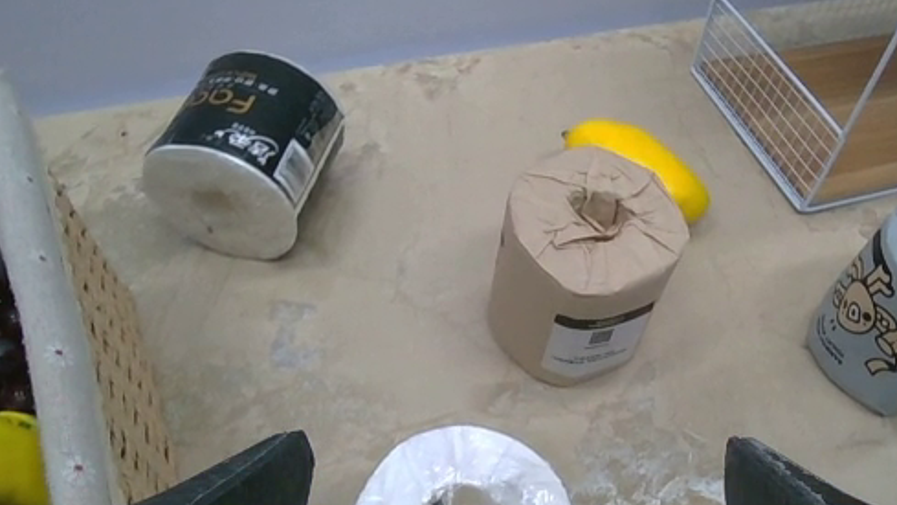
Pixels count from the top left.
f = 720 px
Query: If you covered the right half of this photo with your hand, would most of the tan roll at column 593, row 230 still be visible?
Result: no
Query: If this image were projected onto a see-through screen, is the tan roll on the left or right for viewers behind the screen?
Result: left
